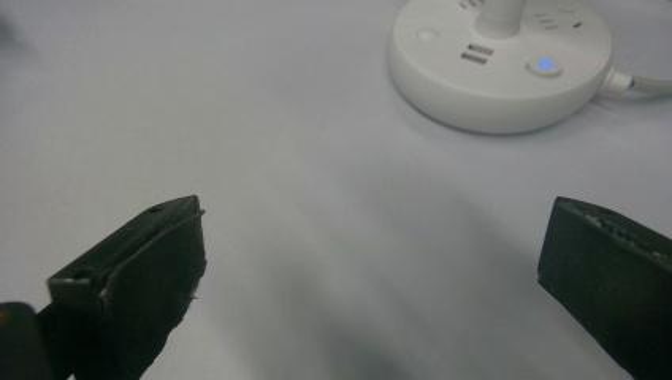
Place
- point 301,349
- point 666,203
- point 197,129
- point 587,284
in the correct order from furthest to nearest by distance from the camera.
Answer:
point 197,129 > point 666,203 > point 301,349 > point 587,284

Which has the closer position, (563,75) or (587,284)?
(587,284)

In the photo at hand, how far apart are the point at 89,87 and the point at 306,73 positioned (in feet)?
0.505

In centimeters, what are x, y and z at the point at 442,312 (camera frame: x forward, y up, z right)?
(14.0, -5.0, 4.4)

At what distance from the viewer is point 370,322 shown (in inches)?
5.51

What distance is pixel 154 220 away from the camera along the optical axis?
73mm

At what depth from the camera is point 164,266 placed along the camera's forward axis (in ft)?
0.233

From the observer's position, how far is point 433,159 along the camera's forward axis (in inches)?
7.19

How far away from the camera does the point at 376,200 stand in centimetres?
17.2

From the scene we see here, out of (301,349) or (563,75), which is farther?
(563,75)

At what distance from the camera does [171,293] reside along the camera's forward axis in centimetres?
7.3

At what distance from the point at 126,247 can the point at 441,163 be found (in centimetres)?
15.2

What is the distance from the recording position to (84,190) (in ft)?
0.621

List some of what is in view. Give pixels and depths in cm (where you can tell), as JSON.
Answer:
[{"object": "cord", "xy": [639, 81]}, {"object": "lamp", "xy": [501, 64], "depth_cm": 17.5}, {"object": "blue light", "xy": [544, 65], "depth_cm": 17.0}]

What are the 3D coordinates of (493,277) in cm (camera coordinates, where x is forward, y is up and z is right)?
(14.6, -3.8, 6.7)

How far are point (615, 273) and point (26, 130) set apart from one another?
302mm

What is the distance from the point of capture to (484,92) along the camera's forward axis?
6.53 inches

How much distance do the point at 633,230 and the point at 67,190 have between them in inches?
9.53
